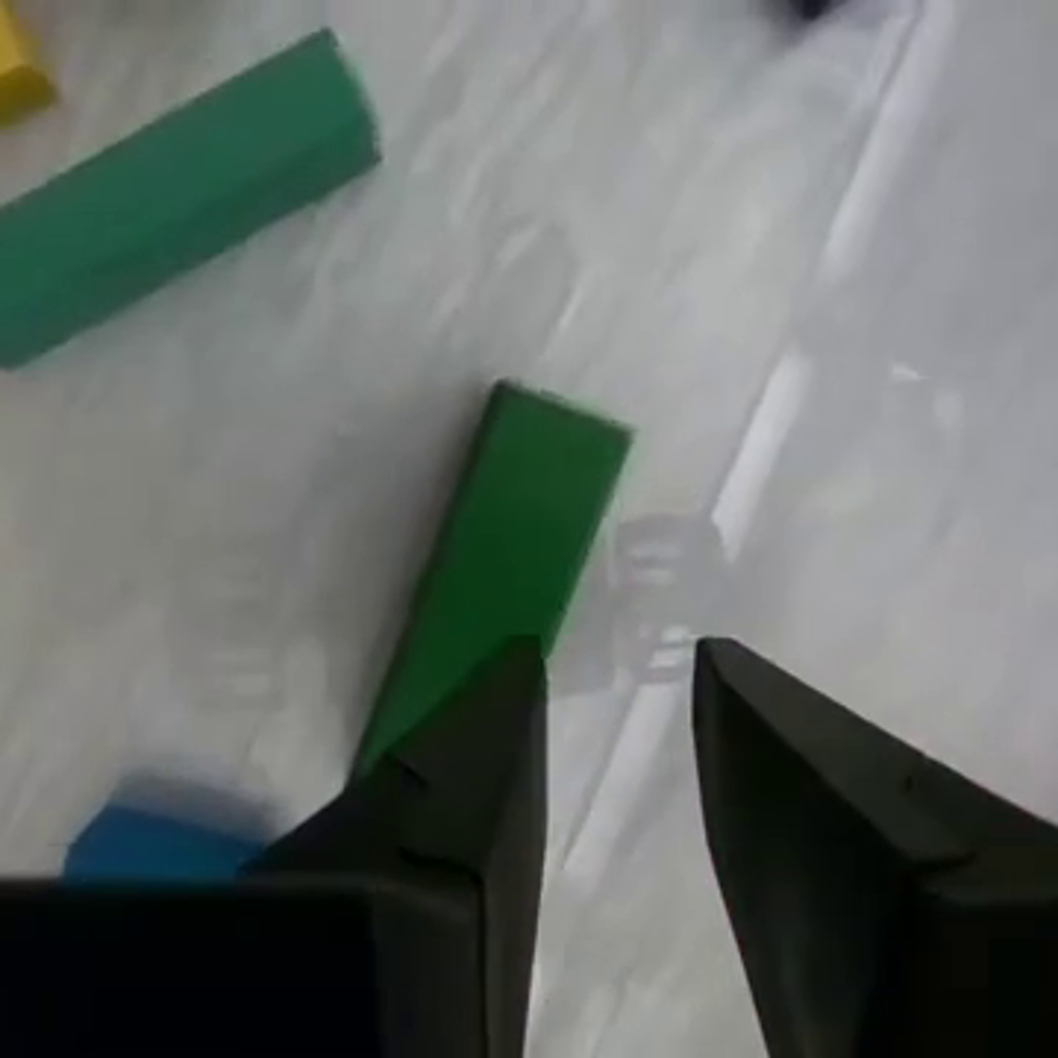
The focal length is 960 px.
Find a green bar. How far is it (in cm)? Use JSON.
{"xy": [504, 574], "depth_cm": 15.6}
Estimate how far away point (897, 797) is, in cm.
6.8
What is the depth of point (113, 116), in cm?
15.9
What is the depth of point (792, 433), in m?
0.174
